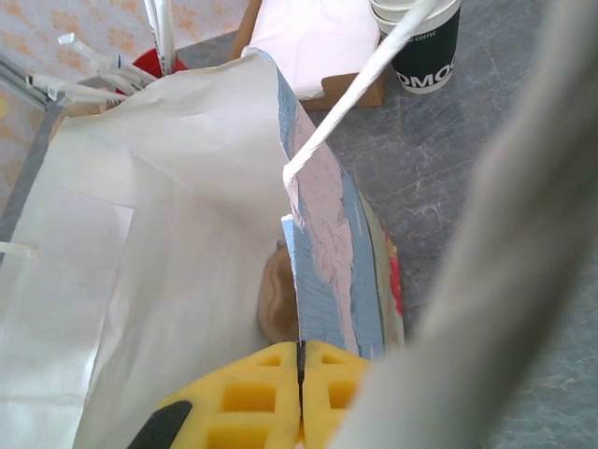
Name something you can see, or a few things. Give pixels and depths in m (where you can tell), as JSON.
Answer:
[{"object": "brown carrier", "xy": [273, 299]}, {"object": "red cup", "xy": [146, 63]}, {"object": "grey table", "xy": [448, 187], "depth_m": 0.372}, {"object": "white handle", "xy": [355, 94]}, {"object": "bag", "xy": [188, 187], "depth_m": 0.257}]

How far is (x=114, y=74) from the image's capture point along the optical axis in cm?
35.5

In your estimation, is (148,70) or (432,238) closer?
(432,238)

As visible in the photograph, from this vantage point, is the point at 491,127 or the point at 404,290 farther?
the point at 491,127

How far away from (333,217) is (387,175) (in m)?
0.28

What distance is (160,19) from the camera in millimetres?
387

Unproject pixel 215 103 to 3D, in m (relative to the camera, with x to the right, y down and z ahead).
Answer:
(-0.042, -0.057, 0.176)

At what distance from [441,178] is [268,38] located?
0.31m

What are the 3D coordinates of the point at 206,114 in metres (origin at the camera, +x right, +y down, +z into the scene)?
(-0.049, -0.054, 0.185)

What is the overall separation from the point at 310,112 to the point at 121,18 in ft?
1.42

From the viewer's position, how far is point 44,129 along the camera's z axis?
0.74 meters

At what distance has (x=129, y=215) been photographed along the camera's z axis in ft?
0.74

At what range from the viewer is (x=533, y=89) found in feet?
1.24

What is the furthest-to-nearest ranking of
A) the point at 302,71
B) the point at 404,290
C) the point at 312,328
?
the point at 302,71, the point at 404,290, the point at 312,328

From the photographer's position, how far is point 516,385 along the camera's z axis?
0.944 feet

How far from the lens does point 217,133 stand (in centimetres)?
20.0

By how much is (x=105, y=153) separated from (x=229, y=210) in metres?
0.10

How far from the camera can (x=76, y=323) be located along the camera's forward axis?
0.664 feet
